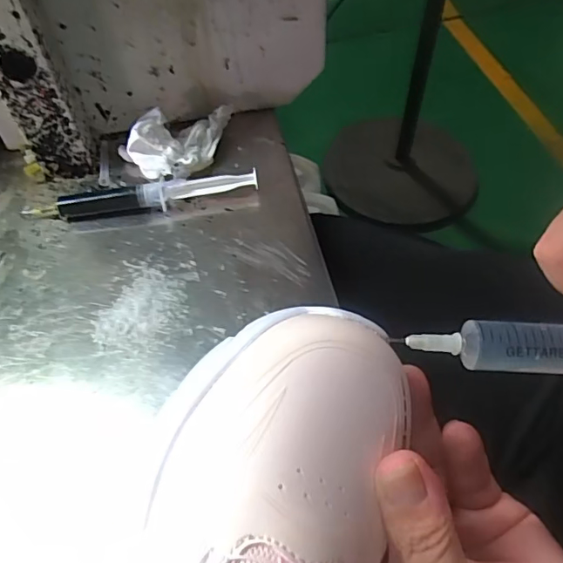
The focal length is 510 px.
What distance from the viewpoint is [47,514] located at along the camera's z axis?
0.873 feet

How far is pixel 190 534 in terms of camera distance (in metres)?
0.140

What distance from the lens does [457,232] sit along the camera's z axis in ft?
4.002

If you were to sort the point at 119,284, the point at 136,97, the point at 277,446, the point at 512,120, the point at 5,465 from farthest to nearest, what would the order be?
the point at 512,120 > the point at 136,97 > the point at 119,284 > the point at 5,465 > the point at 277,446

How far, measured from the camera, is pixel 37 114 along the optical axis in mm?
352

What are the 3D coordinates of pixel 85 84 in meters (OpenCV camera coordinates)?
(-0.147, -0.148, 0.384)

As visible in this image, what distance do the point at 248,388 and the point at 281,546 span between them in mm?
45

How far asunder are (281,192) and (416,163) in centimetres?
97.0

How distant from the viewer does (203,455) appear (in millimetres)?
155

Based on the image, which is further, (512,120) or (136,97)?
(512,120)

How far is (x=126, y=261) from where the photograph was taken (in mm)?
354

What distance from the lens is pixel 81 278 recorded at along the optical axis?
1.132 feet

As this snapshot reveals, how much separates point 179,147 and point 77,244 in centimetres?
10.3

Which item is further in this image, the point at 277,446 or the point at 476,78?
the point at 476,78

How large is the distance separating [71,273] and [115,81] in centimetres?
15.3

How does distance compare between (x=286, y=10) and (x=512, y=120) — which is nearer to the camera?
(x=286, y=10)

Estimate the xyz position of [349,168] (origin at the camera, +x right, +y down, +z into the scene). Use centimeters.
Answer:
(16.2, -27.1, 122.9)

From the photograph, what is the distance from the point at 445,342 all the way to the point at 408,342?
1.3 cm

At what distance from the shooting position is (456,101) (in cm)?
138.3

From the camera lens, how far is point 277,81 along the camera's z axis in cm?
41.8

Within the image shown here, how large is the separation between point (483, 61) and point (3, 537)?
65.49 inches

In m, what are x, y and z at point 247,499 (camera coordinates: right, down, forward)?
(-0.009, 0.060, 0.141)

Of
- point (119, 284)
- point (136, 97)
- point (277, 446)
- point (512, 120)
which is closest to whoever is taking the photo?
point (277, 446)
